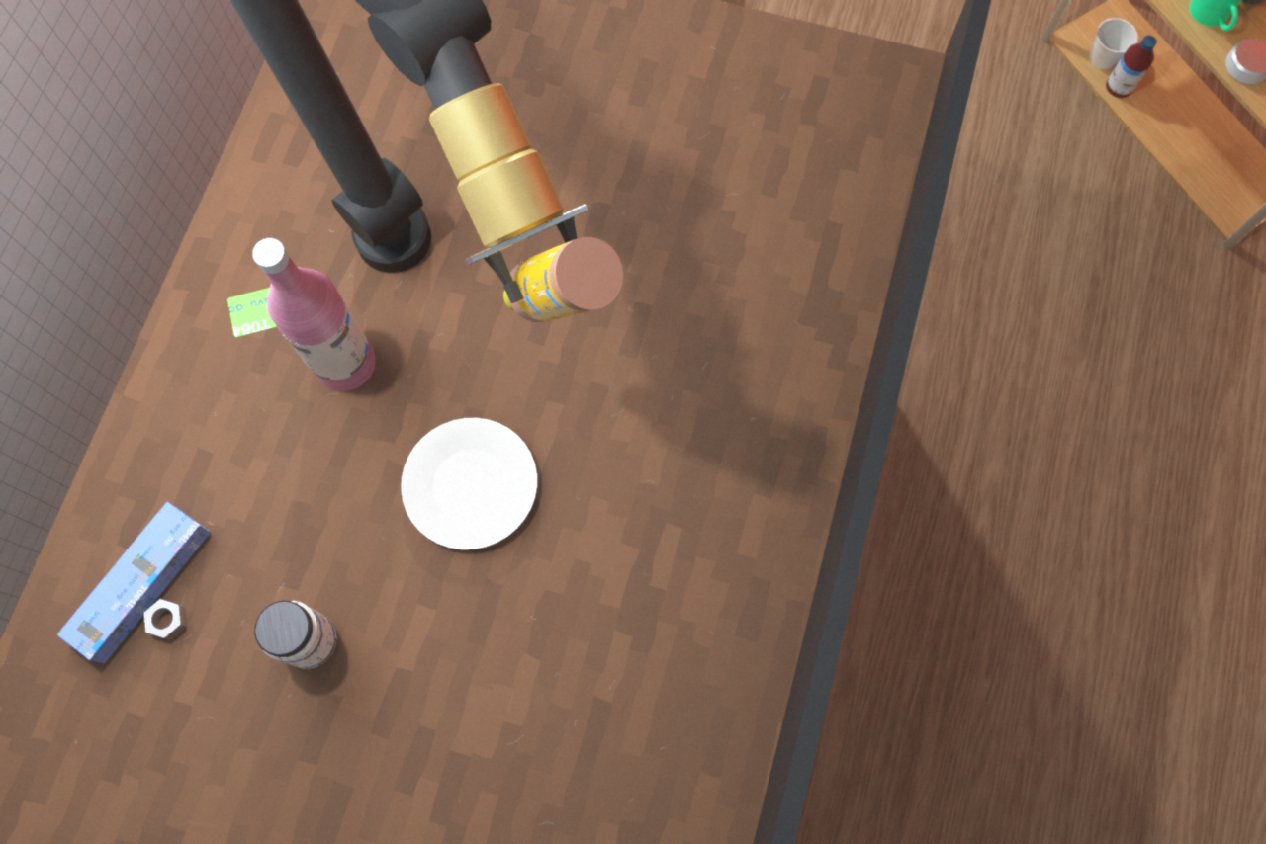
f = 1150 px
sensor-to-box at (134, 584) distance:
1.29 metres
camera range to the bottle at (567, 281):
0.96 metres
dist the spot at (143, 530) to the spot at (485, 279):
0.50 metres
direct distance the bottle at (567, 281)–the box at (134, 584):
0.68 metres
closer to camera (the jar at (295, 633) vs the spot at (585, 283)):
the spot at (585, 283)
